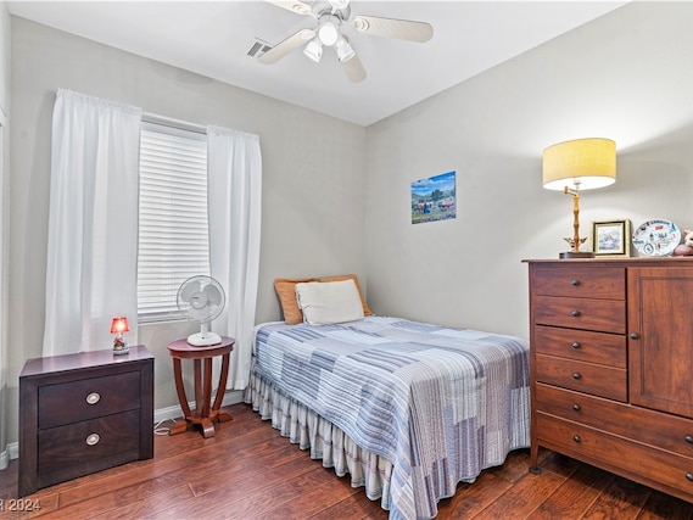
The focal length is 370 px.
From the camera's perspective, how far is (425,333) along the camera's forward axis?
8.94 ft

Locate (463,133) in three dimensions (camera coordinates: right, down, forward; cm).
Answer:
(95, -102, 298)

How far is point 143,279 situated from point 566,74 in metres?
3.20

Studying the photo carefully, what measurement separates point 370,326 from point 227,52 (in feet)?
7.39

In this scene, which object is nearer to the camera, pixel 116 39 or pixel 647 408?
pixel 647 408

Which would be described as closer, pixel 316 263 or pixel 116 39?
pixel 116 39

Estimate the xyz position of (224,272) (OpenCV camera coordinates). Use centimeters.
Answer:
(-94, 10, 296)

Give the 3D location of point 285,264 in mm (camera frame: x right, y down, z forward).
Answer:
(-545, 45, 3419)

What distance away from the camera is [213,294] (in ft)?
8.79

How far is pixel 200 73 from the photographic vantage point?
296cm

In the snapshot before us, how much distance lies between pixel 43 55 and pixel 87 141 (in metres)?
0.56

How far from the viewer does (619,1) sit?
6.76 ft

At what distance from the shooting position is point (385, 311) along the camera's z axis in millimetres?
3738

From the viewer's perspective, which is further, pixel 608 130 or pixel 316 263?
pixel 316 263

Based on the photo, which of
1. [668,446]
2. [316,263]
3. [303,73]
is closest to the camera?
[668,446]

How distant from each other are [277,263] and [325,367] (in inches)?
55.4

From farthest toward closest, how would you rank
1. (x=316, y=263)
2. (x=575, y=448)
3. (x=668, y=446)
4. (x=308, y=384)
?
(x=316, y=263)
(x=308, y=384)
(x=575, y=448)
(x=668, y=446)

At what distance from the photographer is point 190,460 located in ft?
7.29

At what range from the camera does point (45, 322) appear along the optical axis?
7.63 feet

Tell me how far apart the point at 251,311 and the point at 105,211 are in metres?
1.21

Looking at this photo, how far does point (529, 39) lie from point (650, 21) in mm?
653

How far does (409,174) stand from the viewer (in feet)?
11.4

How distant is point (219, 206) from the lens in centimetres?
295
